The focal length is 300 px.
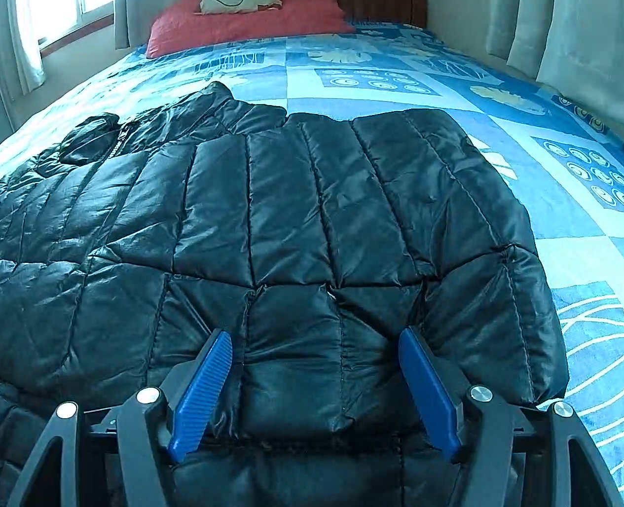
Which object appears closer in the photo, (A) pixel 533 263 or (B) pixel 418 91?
(A) pixel 533 263

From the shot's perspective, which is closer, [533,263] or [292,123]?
[533,263]

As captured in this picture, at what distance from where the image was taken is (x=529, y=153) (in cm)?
23.8

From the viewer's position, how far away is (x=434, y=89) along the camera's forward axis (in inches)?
14.34

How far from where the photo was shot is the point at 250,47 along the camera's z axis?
655 millimetres

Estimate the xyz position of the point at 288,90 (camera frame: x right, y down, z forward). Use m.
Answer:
(-0.029, -0.196, 0.330)

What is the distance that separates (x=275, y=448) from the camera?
83 mm

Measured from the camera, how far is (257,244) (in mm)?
137

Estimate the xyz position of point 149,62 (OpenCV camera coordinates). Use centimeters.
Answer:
(-52.4, -61.7, 73.9)

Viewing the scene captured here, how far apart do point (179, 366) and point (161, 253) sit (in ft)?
0.232

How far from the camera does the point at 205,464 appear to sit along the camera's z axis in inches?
3.02

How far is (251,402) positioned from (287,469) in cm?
2.5

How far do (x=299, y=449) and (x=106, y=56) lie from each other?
191.7cm

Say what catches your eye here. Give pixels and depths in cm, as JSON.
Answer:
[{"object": "pillow", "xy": [247, 22], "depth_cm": 84.1}, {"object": "black puffer jacket", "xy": [267, 217], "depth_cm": 14.7}]

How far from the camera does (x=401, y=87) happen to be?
1.166 ft

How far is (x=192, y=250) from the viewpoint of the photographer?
0.136 metres

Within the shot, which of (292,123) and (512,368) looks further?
(292,123)

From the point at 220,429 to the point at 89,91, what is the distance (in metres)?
0.933
